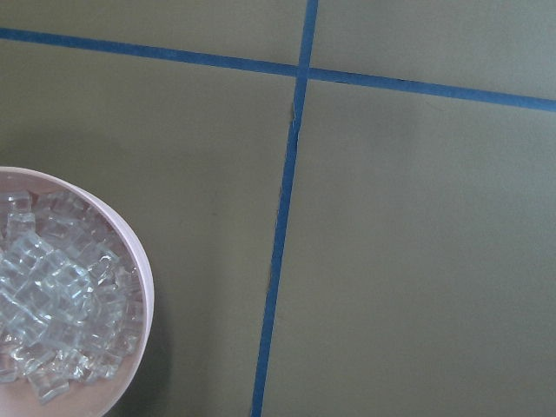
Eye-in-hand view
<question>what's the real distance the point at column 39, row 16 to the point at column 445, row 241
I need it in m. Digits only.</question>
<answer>0.427</answer>
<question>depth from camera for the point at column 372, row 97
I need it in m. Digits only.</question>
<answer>0.366</answer>
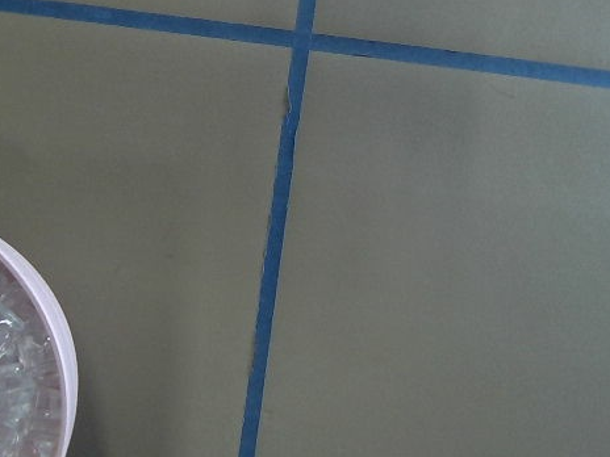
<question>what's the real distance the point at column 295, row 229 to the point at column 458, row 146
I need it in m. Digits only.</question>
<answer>0.110</answer>
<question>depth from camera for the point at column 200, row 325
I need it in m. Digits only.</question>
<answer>0.368</answer>
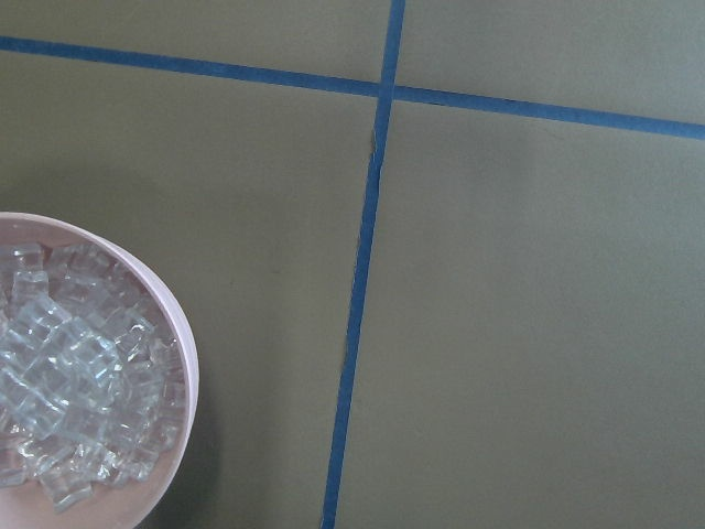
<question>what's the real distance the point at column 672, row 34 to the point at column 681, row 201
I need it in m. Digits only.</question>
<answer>0.119</answer>
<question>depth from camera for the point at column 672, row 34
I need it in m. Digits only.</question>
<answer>0.361</answer>
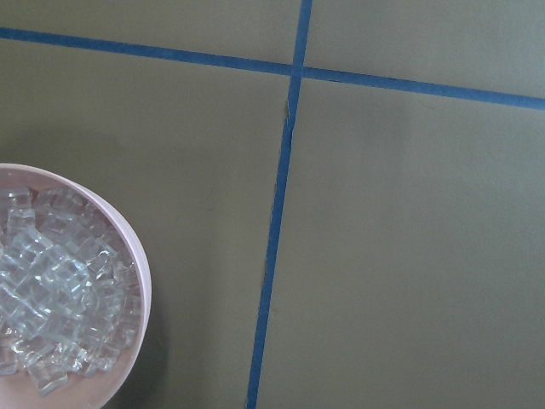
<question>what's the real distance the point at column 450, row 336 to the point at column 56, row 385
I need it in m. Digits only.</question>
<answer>0.349</answer>
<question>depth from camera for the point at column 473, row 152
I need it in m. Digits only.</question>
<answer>0.368</answer>
